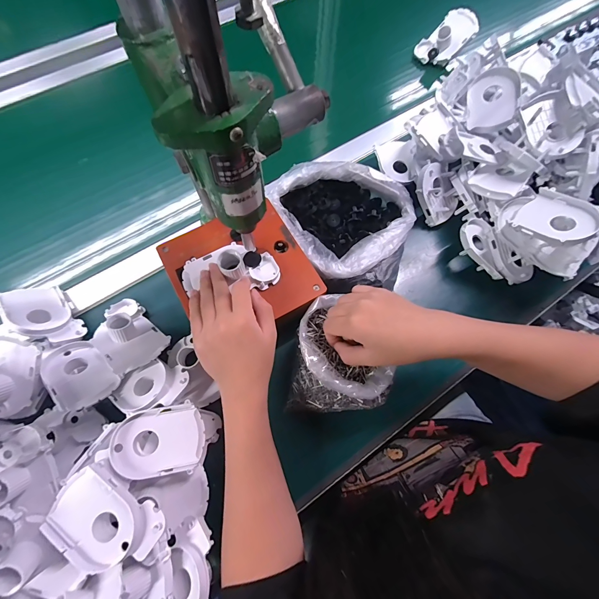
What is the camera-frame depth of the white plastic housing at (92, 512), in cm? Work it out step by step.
Edges: (60, 490), (132, 553)
Real size across the line of sight ≈ 8.8 cm
Apparent size = √((132 − 60)² + (553 − 490)²) = 96 px
Focal length ≈ 310 px
Depth = focal length × real size / apparent size = 310 × 8.8 / 96 = 28.4 cm
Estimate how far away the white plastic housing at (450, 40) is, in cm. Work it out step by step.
Edges: (473, 12), (422, 64)
Real size across the line of sight ≈ 13.7 cm
Apparent size = √((473 − 422)² + (64 − 12)²) = 73 px
Depth = focal length × real size / apparent size = 310 × 13.7 / 73 = 58.2 cm
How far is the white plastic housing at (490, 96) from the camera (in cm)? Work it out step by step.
Edges: (492, 68), (492, 132)
Real size across the line of sight ≈ 9.5 cm
Apparent size = 132 − 68 = 64 px
Depth = focal length × real size / apparent size = 310 × 9.5 / 64 = 46.0 cm
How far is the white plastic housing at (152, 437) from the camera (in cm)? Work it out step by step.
Edges: (110, 441), (205, 441)
Real size across the line of sight ≈ 9.8 cm
Apparent size = 205 − 110 = 95 px
Depth = focal length × real size / apparent size = 310 × 9.8 / 95 = 32.0 cm
